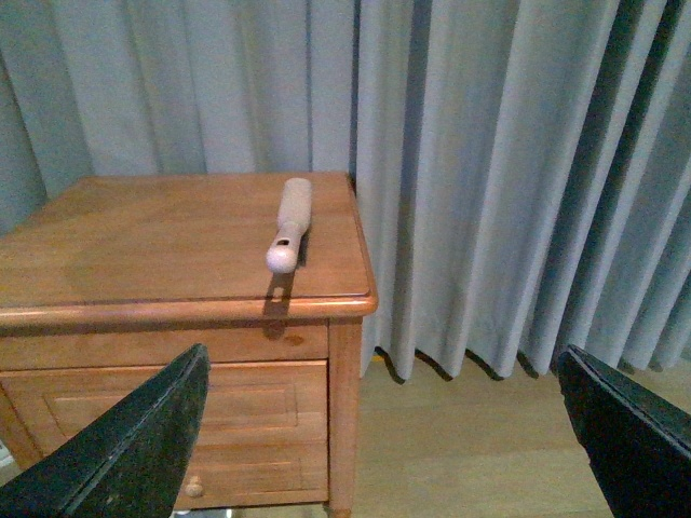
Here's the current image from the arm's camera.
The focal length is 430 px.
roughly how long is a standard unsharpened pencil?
About 19 cm
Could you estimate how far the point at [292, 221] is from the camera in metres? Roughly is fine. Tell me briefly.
It's about 0.44 metres away.
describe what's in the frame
A pale, rounded stick-like object lies near the right edge of a brown desk with drawers, with long grey-blue curtains behind it and dark gripper fingers at the lower left and right.
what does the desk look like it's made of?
It looks like wood, with a reddish-brown finish.
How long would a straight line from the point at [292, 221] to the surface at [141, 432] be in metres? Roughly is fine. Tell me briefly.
I'd say 0.38 metres.
